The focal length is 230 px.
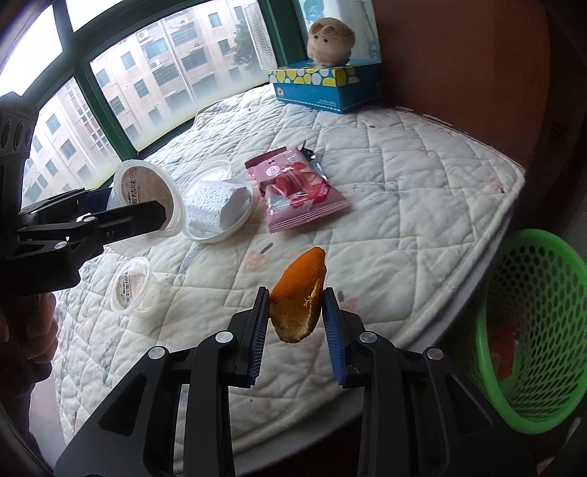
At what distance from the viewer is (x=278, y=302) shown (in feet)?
0.367

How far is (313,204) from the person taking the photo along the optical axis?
0.213m

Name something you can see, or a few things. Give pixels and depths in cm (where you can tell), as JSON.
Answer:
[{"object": "orange peel", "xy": [299, 295], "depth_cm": 11.2}, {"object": "green basket", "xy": [531, 304]}]

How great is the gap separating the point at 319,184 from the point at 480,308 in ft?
0.703

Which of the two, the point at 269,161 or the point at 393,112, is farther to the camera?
the point at 393,112

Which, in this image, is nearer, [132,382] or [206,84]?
[132,382]

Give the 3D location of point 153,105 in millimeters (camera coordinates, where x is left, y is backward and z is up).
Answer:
(433, -504, 401)

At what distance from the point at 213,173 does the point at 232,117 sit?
266 mm

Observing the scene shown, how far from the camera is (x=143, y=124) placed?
0.519 m

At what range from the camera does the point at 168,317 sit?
190 mm

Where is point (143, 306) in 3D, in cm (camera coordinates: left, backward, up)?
(17.2, -20.5, -7.9)

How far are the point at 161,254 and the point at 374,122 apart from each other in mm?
369

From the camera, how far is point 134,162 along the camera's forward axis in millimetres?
130

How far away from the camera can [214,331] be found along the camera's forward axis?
0.171 meters

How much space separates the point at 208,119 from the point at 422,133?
21.28 inches

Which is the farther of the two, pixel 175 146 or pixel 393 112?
pixel 175 146

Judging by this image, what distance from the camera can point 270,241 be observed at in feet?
0.710

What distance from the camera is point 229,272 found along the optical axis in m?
0.206
